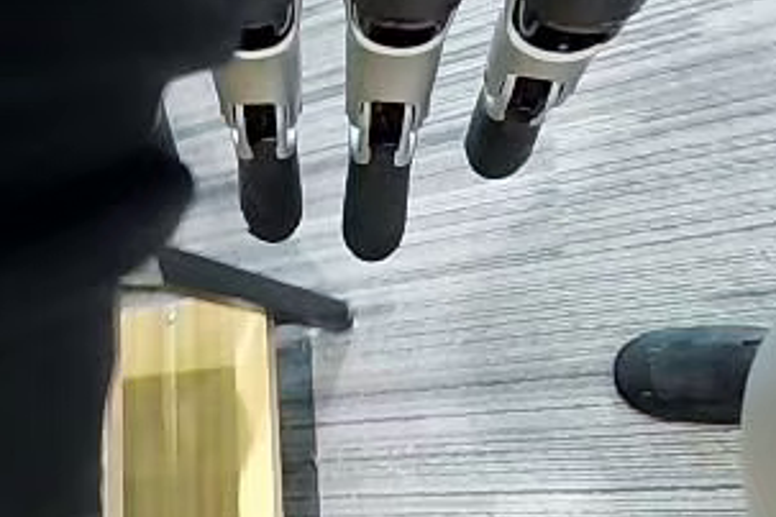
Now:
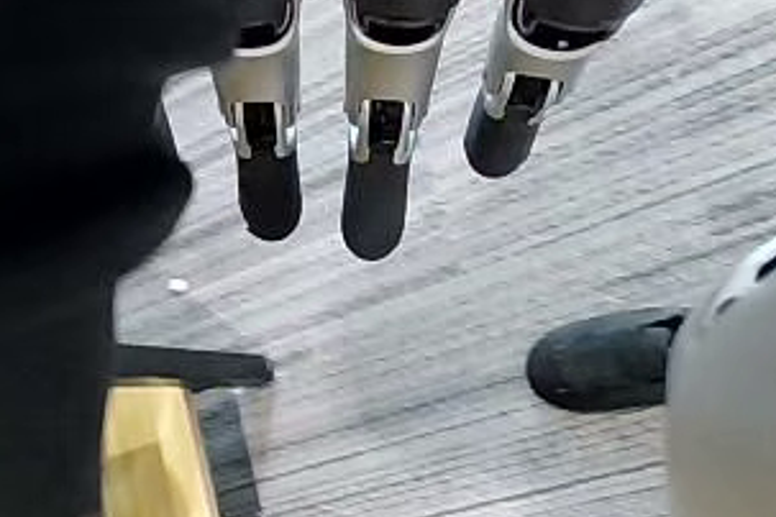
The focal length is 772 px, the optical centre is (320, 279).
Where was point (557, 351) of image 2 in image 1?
[650, 353]
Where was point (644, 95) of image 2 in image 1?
out of view
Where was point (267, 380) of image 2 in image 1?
[346, 327]
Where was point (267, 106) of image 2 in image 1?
on the gripper
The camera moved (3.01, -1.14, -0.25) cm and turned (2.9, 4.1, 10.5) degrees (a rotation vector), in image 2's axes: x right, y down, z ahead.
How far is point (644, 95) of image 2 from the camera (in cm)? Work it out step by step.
In image 1: out of view, so can't triangulate
Estimated depth ≈ 55.4 cm
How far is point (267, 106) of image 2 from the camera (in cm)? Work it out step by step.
In image 1: it moves with the camera, so can't triangulate
Estimated depth ≈ 13.6 cm
